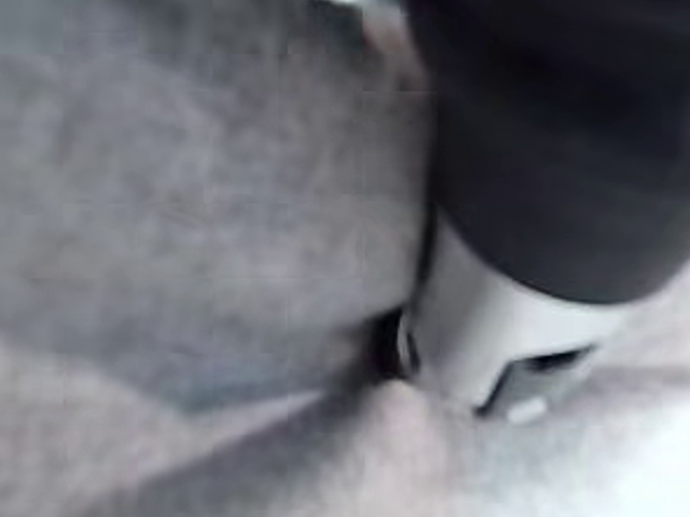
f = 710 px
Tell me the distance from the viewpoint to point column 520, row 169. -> 6.8 cm
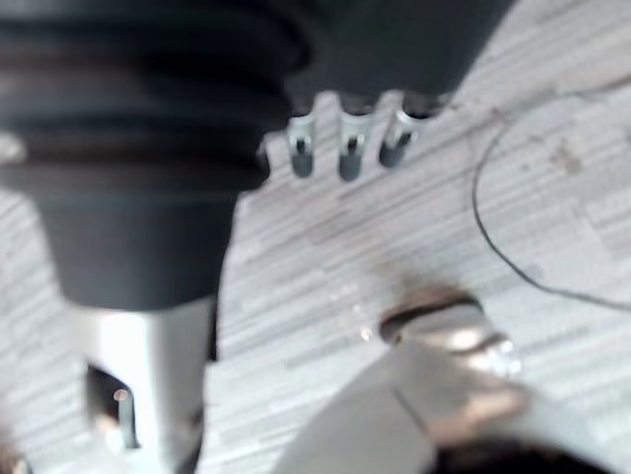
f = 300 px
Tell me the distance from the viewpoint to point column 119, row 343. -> 8.9 cm
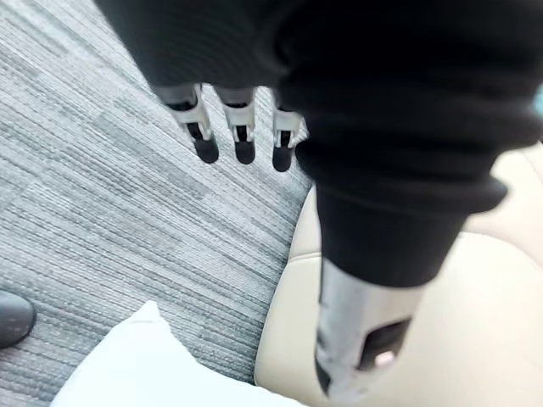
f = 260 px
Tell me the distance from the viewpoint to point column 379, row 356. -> 7.3 cm
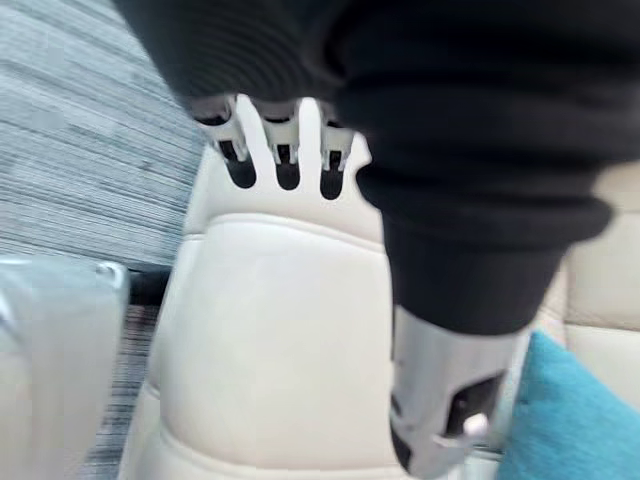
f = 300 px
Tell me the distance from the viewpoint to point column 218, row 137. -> 12.7 cm
